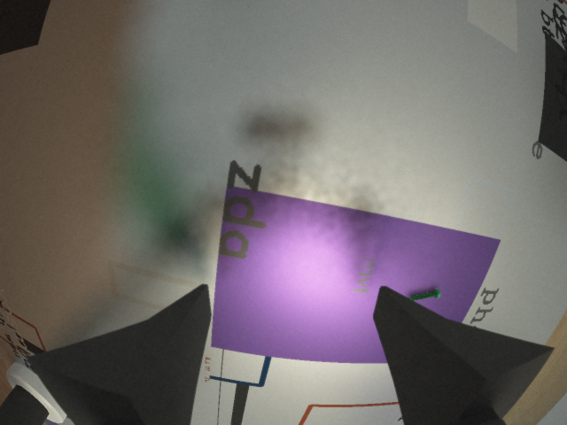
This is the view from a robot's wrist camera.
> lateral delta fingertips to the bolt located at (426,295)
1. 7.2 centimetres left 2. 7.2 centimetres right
2.
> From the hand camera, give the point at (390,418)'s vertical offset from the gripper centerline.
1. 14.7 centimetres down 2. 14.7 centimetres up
1.
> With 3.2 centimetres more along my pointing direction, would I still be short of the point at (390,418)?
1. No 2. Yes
1.
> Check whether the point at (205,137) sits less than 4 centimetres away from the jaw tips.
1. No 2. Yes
1.
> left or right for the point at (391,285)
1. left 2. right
2.
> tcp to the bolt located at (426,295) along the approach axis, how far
1.1 centimetres
